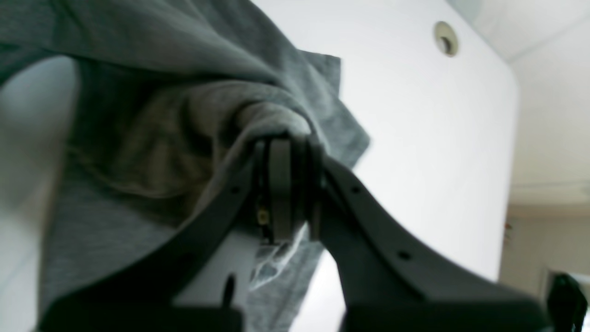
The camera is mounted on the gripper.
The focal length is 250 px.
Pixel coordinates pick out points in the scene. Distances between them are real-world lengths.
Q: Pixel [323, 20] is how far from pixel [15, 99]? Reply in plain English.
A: Between pixel [15, 99] and pixel [323, 20], the distance is 314 mm.
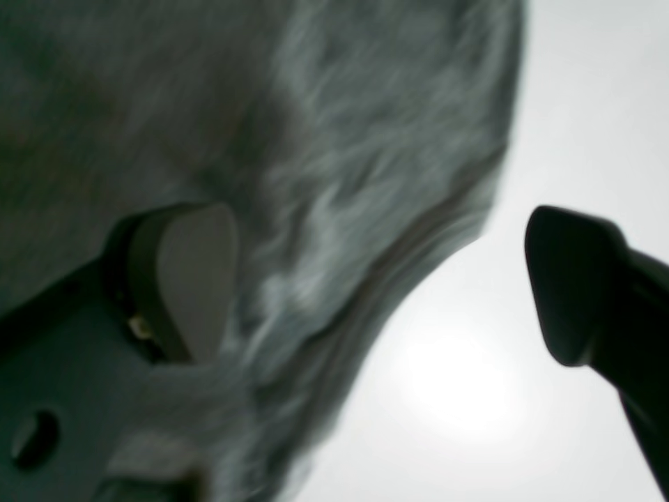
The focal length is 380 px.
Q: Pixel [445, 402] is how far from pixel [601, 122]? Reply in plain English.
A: Between pixel [601, 122] and pixel [445, 402], the distance is 203 mm.
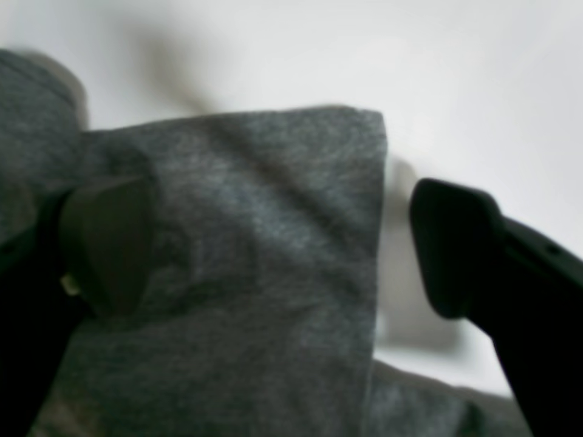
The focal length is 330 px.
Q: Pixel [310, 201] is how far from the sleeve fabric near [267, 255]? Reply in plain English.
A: Between the sleeve fabric near [267, 255] and pixel [310, 201], the distance is 23 mm.
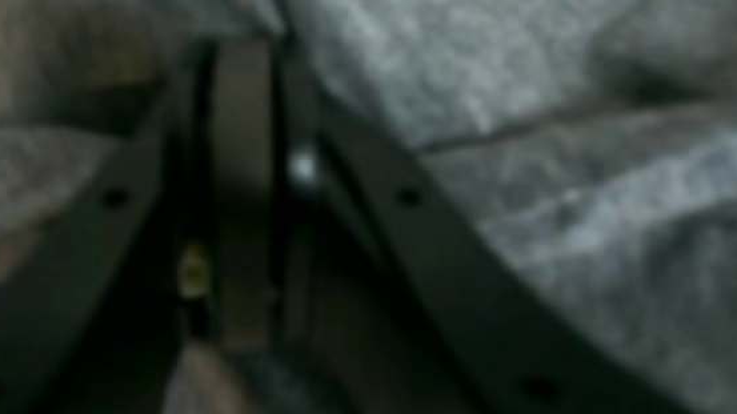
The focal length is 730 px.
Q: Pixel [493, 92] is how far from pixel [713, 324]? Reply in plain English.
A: Between pixel [713, 324] and pixel [493, 92], the distance is 49 mm.
